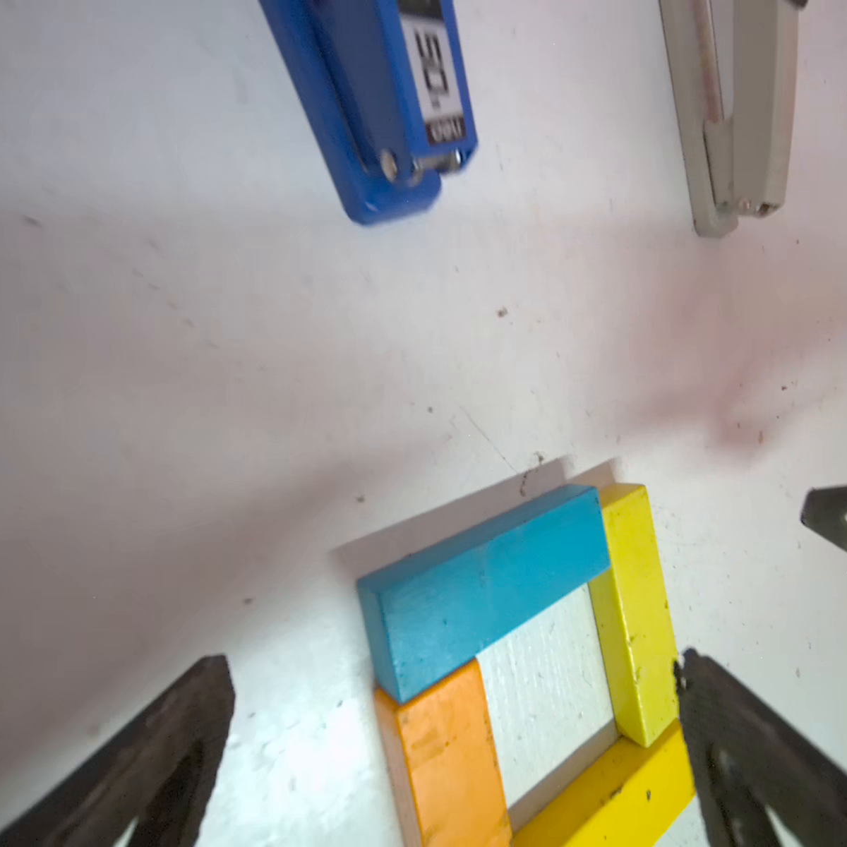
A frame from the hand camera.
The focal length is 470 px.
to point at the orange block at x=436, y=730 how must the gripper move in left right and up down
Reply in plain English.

Slide 4 millimetres to the left and 39 millimetres down.

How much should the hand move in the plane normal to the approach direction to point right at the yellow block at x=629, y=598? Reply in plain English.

Aligning the claw with the yellow block at x=629, y=598 in the tool frame takes 66 millimetres to the right and 47 millimetres down.

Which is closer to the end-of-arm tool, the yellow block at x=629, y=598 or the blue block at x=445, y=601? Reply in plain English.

the blue block

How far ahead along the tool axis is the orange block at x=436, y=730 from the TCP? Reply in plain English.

Still 15 millimetres.

